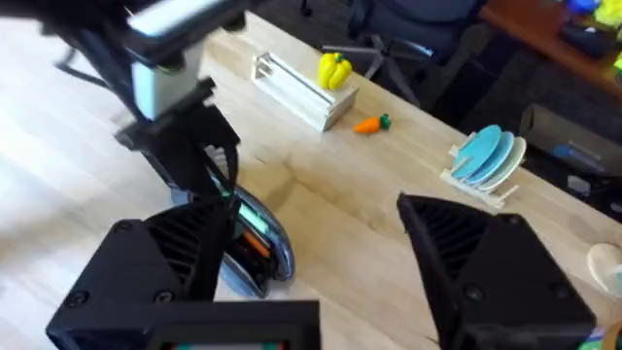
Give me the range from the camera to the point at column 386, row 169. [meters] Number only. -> 0.675
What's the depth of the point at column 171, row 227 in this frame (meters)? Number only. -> 0.146
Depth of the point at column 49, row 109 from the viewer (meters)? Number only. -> 0.612
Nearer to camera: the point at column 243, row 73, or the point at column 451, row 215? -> point at column 451, row 215
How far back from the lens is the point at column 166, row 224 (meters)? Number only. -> 0.147
